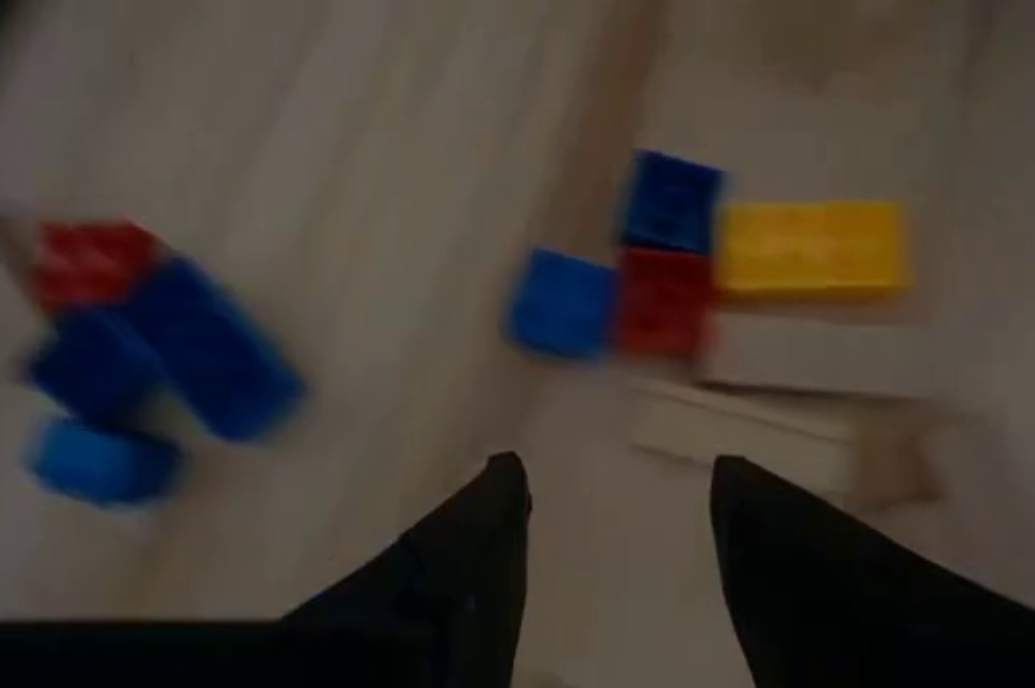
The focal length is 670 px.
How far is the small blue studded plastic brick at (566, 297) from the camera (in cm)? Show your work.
Actual size: about 3.4 cm
Edges: (550, 352), (578, 259)
Size in the image = sqrt((578 - 550)^2 + (352 - 259)^2) = 97 px
Depth = focal length * actual size / size in the image = 670 * 3.4 / 97 = 23.5 cm
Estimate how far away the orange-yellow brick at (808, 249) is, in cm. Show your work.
Actual size: about 6.5 cm
Edges: (715, 251), (903, 247)
Size in the image = sqrt((903 - 715)^2 + (251 - 247)^2) = 188 px
Depth = focal length * actual size / size in the image = 670 * 6.5 / 188 = 23.2 cm
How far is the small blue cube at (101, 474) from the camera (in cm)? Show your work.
Actual size: about 2.5 cm
Edges: (94, 504), (112, 432)
Size in the image = sqrt((112 - 94)^2 + (504 - 432)^2) = 74 px
Depth = focal length * actual size / size in the image = 670 * 2.5 / 74 = 22.6 cm
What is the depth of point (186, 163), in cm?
26.9
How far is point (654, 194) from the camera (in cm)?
23.6
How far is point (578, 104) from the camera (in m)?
0.267
